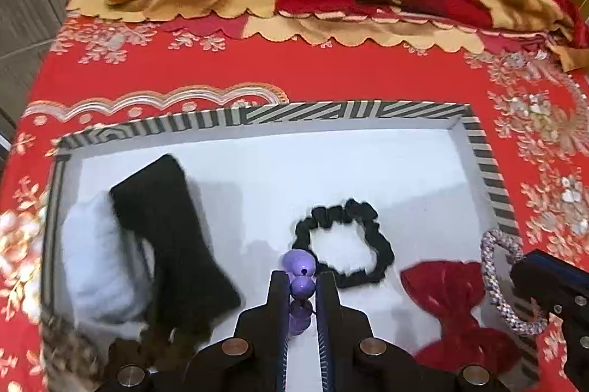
The black scrunchie has a width of 67 millimeters.
The cloth at (108, 281) appears at a camera distance of 175 millimeters.
